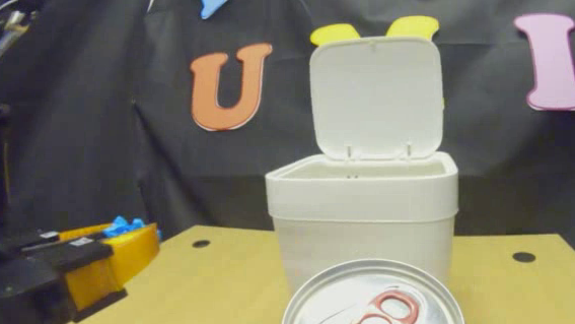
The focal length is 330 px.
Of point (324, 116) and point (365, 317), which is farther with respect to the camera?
point (324, 116)

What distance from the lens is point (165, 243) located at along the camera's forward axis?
864 mm

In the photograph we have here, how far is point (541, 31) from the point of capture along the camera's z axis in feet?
1.781

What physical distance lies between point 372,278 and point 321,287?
0.062 feet

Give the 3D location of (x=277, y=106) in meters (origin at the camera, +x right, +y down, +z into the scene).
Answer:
(-0.034, -0.178, 0.915)

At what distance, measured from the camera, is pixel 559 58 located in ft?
1.728

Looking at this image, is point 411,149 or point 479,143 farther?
point 479,143

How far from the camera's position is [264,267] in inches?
25.40

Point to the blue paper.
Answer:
[125, 227]

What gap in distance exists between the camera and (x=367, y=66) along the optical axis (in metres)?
0.426

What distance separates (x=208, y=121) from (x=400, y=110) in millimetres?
740

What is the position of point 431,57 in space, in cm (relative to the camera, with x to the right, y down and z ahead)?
(18.1, -16.5, 38.6)

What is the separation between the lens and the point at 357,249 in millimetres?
276

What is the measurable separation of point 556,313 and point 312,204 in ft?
1.322

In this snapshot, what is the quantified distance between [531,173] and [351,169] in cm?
49.0

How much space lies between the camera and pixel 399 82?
414 millimetres

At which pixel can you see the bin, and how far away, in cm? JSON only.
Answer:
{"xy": [364, 222], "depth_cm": 26.7}

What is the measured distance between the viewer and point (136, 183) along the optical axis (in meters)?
1.109
